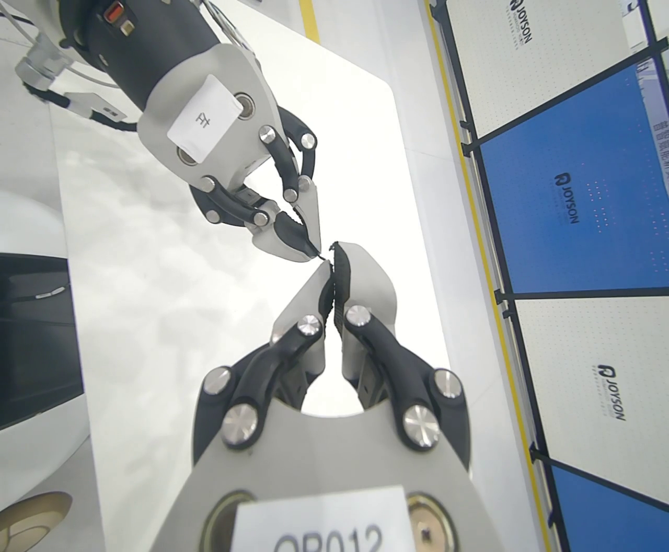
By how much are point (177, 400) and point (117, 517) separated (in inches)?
3.90

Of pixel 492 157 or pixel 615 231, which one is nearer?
pixel 615 231

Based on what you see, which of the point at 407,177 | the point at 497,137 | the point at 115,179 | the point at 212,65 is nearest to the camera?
the point at 212,65

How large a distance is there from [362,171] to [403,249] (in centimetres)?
18.3

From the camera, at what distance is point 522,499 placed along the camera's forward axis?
175.2 cm

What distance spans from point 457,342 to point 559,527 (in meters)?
1.83

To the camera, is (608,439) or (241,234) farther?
(608,439)

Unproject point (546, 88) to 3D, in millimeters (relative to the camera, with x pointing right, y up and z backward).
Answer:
(1471, 1228, -1658)

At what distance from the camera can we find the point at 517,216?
6.266ft

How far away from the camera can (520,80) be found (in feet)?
5.77

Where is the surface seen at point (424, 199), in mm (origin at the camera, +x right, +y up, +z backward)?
(622, 451, -1678)

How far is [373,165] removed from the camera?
494 millimetres

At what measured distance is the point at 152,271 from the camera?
0.25m

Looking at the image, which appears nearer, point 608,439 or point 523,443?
point 608,439

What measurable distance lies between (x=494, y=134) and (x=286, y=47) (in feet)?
7.19

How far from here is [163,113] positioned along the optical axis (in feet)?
0.38

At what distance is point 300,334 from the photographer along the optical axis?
0.08m

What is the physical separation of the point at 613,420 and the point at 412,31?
10.493 ft

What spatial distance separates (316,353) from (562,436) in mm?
2770

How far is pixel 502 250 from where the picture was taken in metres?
2.02

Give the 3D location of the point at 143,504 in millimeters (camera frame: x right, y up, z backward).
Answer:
(-186, -232, -219)

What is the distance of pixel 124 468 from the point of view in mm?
216

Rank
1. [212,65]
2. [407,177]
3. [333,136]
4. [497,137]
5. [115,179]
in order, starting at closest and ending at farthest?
[212,65] < [115,179] < [333,136] < [407,177] < [497,137]
